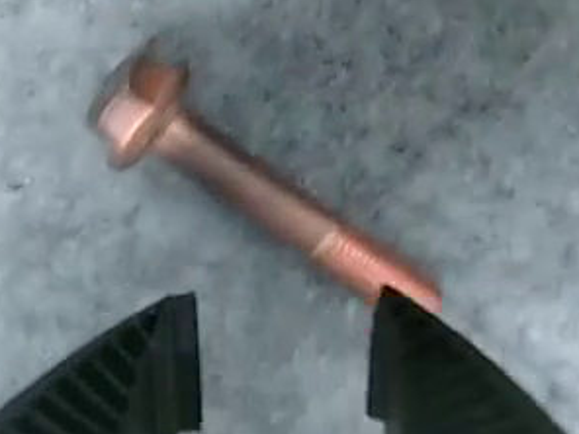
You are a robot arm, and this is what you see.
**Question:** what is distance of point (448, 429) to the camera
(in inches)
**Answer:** ~3.9 inches

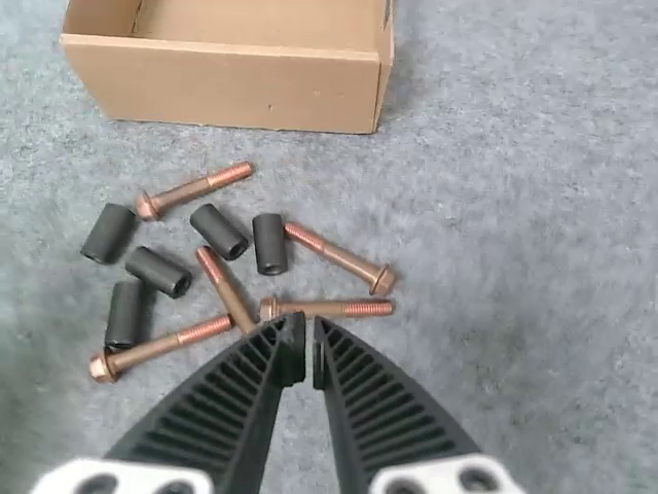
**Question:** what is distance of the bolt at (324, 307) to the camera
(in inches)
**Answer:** ~10.2 inches

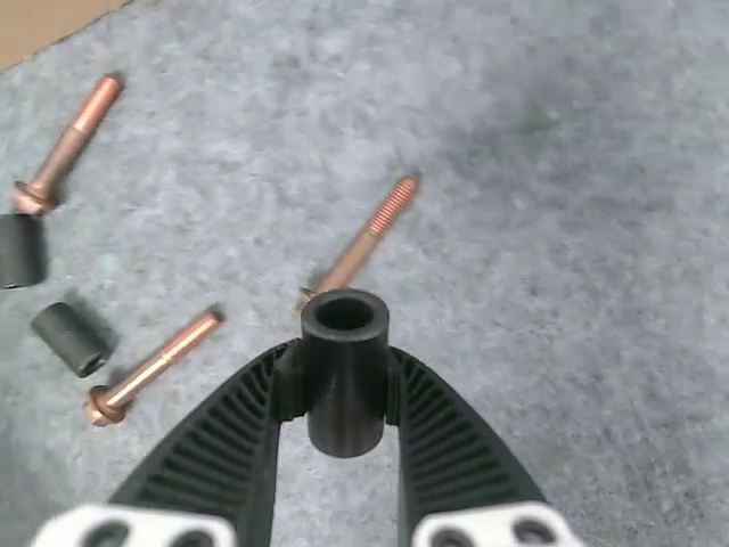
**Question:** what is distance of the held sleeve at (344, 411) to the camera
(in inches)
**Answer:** ~4.6 inches

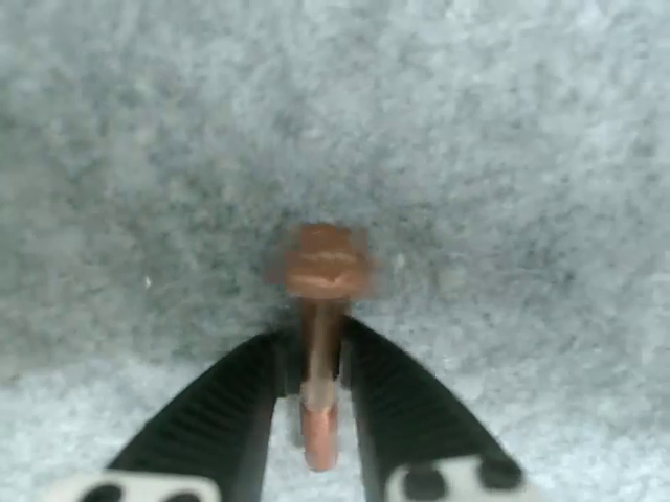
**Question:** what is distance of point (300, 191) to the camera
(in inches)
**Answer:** ~5.0 inches

